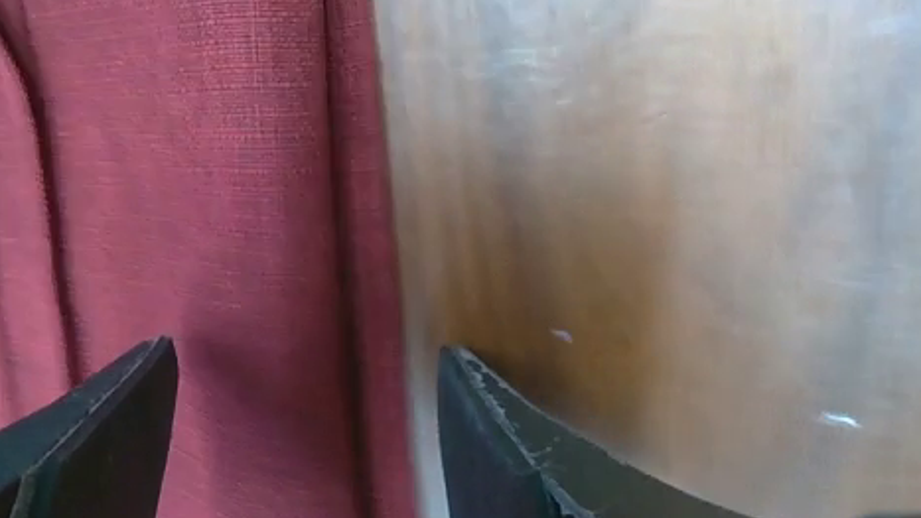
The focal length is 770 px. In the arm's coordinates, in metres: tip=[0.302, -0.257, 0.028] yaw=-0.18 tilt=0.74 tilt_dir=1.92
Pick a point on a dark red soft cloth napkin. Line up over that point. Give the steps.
Dark red soft cloth napkin: at (95, 136)
Spot straight below the gripper: (318, 354)
Offset right in the picture ≈ -0.054 m
Offset up in the picture ≈ 0.041 m
Picture right, in the arm's axes = (cos(yaw), sin(yaw)) = (cos(-0.18), sin(-0.18)) = (0.984, -0.179)
Picture up, in the arm's axes = (-sin(yaw), cos(yaw)) = (0.179, 0.984)
Move = offset right × picture right + offset up × picture up = -0.054 × (0.984, -0.179) + 0.041 × (0.179, 0.984) = (-0.046, 0.050) m
Target = tip + move = (0.302, -0.257) + (-0.046, 0.050) = (0.256, -0.207) m
Length of the move = √((-0.046)² + 0.050²) = 0.068 m
Lined up already (within 0.02 m)? 0.068 ≥ 0.02, so no
